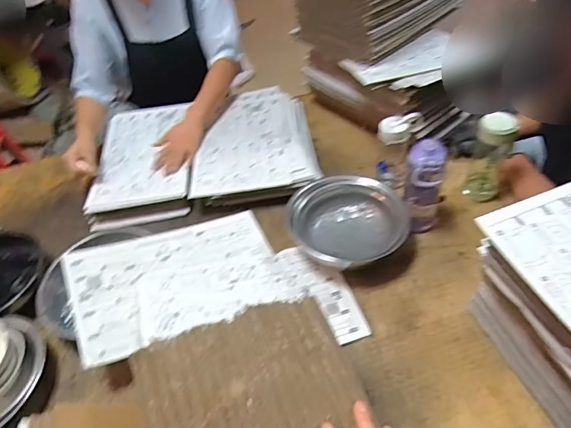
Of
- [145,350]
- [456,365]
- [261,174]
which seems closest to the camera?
[145,350]

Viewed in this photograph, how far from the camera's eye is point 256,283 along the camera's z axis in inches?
34.13

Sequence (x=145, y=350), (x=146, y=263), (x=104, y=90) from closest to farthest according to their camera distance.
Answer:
(x=145, y=350)
(x=146, y=263)
(x=104, y=90)

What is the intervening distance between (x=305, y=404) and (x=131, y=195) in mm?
745

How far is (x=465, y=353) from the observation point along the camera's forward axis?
76.9 centimetres

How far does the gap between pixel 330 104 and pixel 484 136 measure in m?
0.47

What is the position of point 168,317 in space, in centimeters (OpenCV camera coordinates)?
(-21.4, 18.9, 79.3)

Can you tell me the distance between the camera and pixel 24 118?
246.5 centimetres

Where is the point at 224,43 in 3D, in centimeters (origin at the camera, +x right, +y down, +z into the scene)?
(-17.7, -49.1, 124.7)

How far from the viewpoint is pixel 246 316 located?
0.58 m

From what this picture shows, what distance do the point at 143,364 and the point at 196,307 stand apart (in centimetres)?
27.0

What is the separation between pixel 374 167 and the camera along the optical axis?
105.9 cm

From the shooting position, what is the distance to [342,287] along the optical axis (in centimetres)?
86.7

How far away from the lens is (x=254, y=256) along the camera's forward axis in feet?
3.01

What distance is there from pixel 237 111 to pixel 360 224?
0.52m

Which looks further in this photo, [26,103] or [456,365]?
[26,103]

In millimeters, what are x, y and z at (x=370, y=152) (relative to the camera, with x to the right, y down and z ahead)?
(213, -154, 1086)

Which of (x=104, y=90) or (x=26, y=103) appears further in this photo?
(x=26, y=103)

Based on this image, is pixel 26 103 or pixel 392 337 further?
pixel 26 103

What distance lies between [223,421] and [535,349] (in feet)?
1.57

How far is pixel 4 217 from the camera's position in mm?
1141

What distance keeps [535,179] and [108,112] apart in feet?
3.92

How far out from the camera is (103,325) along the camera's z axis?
76.3cm
